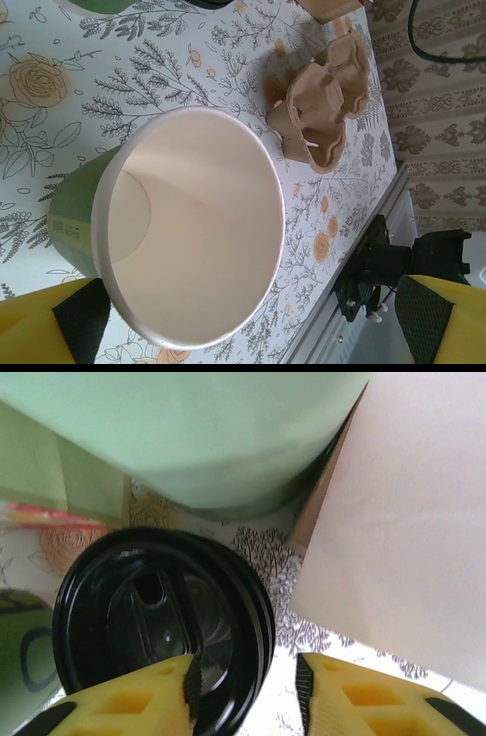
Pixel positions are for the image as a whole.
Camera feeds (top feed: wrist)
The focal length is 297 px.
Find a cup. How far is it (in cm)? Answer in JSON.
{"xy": [190, 228], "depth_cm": 18.0}
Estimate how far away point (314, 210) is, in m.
0.375
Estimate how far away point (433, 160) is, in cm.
63.5
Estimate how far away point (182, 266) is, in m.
0.163
